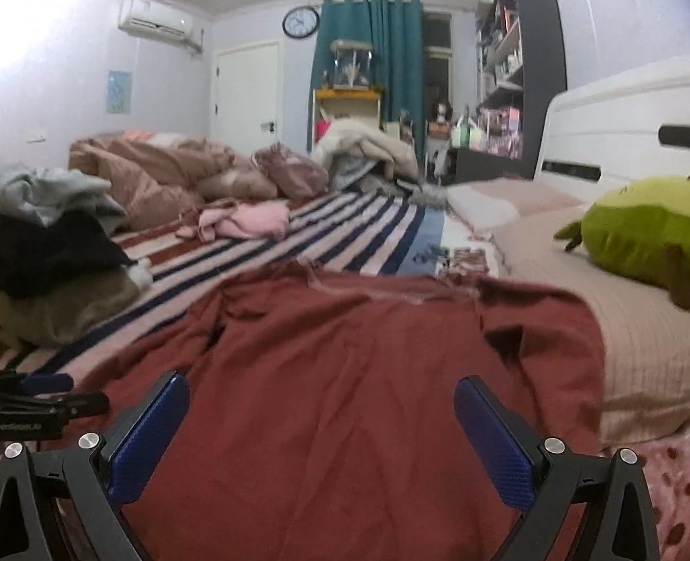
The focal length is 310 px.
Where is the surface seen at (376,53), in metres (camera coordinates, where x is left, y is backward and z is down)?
(-0.344, -2.392, -2.133)

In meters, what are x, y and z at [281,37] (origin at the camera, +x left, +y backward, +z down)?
(0.605, -2.555, -2.596)

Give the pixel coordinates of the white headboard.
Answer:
(633, 118)

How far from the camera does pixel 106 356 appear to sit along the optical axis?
26.1 cm

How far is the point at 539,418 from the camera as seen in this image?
17.7 centimetres

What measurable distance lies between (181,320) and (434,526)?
1.035 feet

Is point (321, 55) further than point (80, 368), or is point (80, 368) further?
point (321, 55)

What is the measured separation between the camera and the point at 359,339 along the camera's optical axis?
32.6 centimetres

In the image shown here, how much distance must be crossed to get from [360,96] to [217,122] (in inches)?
66.24

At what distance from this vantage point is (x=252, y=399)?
230mm

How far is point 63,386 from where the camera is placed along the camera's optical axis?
7.55 inches

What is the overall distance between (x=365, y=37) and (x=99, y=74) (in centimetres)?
240.5

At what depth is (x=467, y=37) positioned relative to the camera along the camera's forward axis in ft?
7.235

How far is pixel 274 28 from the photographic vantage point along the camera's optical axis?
2.521m

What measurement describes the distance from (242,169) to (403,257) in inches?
32.68

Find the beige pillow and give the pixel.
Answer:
(633,348)

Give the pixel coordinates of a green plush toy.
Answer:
(659, 241)

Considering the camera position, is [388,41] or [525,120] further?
[388,41]

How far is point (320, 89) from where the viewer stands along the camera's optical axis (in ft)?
8.399

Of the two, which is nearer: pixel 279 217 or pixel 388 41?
pixel 279 217
